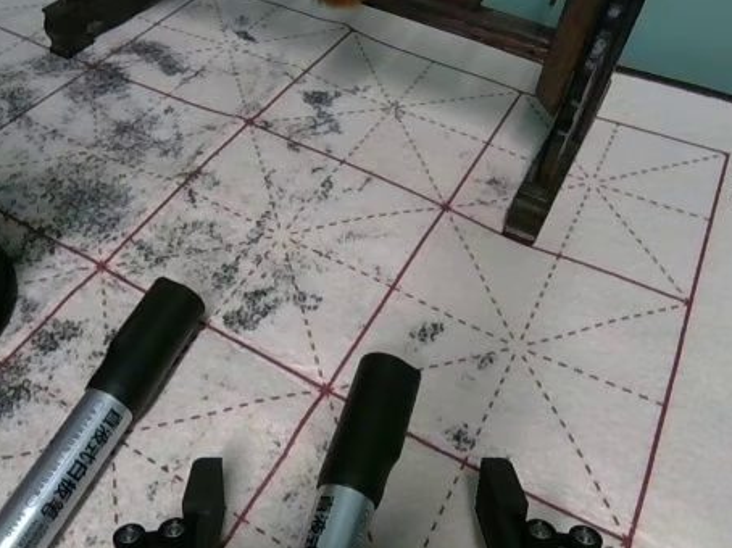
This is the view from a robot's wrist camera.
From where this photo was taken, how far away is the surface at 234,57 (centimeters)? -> 33.4 centimeters.
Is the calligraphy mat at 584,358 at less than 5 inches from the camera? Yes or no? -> No
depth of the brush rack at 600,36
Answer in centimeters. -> Roughly 22.9 centimeters.
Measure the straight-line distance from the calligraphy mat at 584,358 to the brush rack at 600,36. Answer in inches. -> That's roughly 4.5 inches.
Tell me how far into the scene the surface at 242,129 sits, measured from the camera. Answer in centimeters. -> The depth is 29.6 centimeters.
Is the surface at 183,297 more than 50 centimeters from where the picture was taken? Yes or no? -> No
